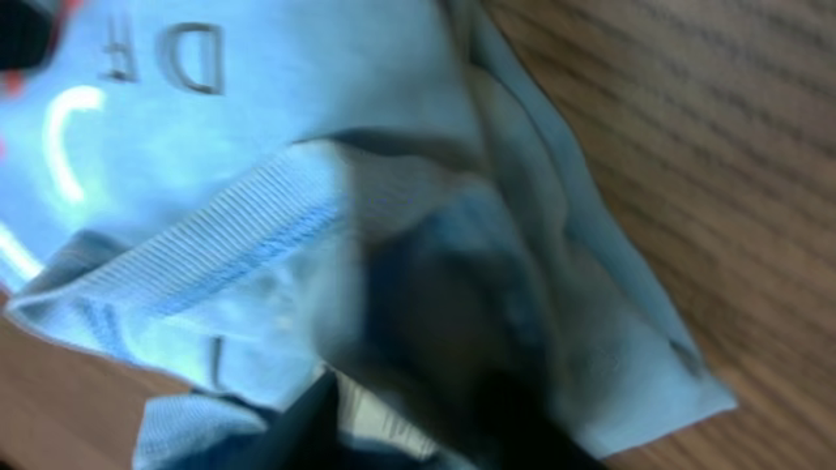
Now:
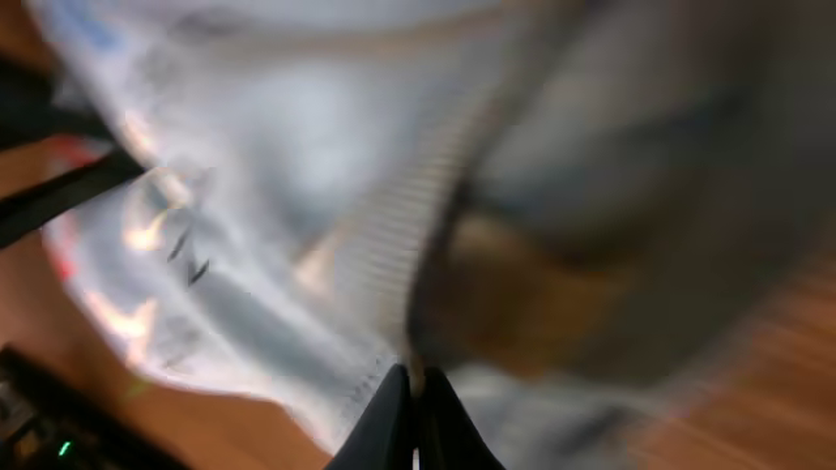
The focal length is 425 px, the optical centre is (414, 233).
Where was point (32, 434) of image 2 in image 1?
out of view
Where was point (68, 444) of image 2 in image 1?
out of view
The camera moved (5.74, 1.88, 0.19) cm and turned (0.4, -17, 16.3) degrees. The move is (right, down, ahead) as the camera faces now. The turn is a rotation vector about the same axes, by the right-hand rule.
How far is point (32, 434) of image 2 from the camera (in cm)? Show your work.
In image 1: out of view, so can't triangulate
Depth ≈ 36.1 cm
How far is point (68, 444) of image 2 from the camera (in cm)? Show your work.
In image 1: out of view, so can't triangulate
Depth ≈ 36.0 cm
